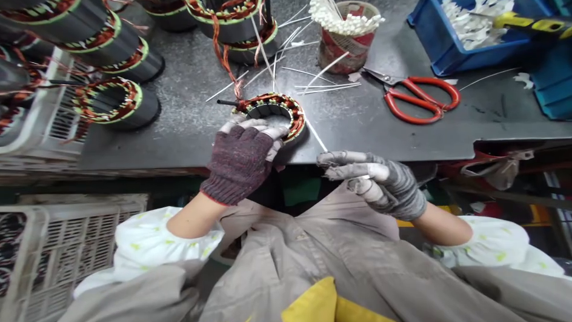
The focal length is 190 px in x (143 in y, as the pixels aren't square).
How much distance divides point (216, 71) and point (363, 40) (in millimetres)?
284

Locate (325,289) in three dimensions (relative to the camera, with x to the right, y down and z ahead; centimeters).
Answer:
(3.6, 15.3, 17.3)

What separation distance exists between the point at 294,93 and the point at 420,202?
30.9cm

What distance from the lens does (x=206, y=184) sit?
25.9 centimetres

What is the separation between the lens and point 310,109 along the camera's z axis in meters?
0.356

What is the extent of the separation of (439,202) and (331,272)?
43.19 inches

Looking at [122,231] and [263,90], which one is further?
[263,90]

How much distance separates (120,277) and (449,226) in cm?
39.2

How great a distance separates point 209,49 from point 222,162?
0.368 m

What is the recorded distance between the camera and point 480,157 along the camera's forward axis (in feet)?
1.765

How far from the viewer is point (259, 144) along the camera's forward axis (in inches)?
9.30

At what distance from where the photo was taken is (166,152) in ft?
1.210

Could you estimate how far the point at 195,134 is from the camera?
1.206 ft

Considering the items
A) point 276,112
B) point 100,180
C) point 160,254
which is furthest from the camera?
point 100,180

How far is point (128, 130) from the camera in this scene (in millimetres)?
387

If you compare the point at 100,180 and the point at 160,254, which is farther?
the point at 100,180

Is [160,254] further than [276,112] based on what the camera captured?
No

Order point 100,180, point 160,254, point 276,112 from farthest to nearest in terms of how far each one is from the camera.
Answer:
point 100,180 > point 276,112 > point 160,254

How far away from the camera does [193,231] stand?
266mm

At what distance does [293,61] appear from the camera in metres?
0.380

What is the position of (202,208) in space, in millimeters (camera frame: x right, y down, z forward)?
(-112, 85, 263)

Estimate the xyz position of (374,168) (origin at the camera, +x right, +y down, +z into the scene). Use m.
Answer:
(0.091, 0.011, 0.193)

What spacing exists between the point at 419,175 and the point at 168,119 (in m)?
0.883
